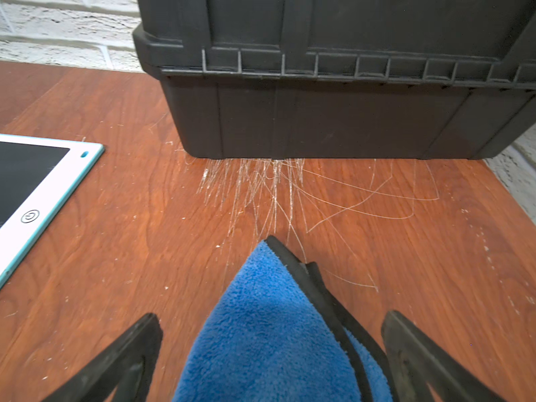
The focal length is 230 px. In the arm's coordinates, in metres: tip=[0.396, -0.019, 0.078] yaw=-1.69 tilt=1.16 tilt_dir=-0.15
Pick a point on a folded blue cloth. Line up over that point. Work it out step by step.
Folded blue cloth: at (252, 347)
Where the gripper would land: (269, 347)
Error right in the image ≈ -0.009 m
Error up in the image ≈ 0.000 m
Image right, in the arm's axes = (cos(yaw), sin(yaw)) = (cos(-1.69), sin(-1.69)) = (-0.119, -0.993)
Image up, in the arm's axes = (-sin(yaw), cos(yaw)) = (0.993, -0.119)
Move = error right * image right + error up * image up = -0.009 * (-0.119, -0.993) + 0.000 * (0.993, -0.119) = (0.001, 0.009) m
Target = tip + move = (0.396, -0.019) + (0.001, 0.009) = (0.397, -0.010) m
Length of the move = sqrt(0.001^2 + 0.009^2) = 0.009 m
Lined up before moving (within 0.02 m)? 0.009 < 0.02, so yes
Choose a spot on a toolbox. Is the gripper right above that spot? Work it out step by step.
Toolbox: at (345, 104)
Where the gripper would land: (269, 347)
Error right in the image ≈ 0.060 m
Error up in the image ≈ 0.162 m
Image right, in the arm's axes = (cos(yaw), sin(yaw)) = (cos(-1.69), sin(-1.69)) = (-0.119, -0.993)
Image up, in the arm's axes = (-sin(yaw), cos(yaw)) = (0.993, -0.119)
Move = error right * image right + error up * image up = 0.060 * (-0.119, -0.993) + 0.162 * (0.993, -0.119) = (0.154, -0.079) m
Target = tip + move = (0.396, -0.019) + (0.154, -0.079) = (0.550, -0.098) m
Length of the move = sqrt(0.154^2 + (-0.079)^2) = 0.173 m
Lined up (within 0.02 m)? 0.173 >= 0.02, so no
